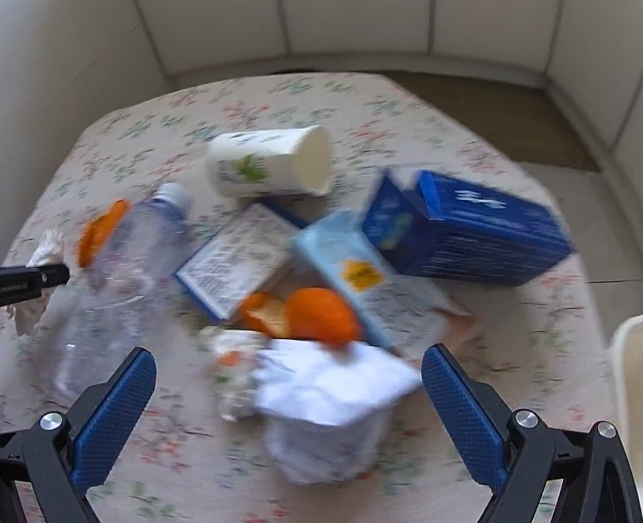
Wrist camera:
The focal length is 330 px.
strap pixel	Not found
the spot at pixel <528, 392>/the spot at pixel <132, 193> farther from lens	The spot at pixel <132, 193>
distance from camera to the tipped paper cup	202 mm
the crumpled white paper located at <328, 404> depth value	128 mm
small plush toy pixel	Can't see any small plush toy
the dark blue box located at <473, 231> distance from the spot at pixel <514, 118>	813 mm
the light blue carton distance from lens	195 mm
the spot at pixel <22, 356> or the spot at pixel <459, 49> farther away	The spot at pixel <459, 49>
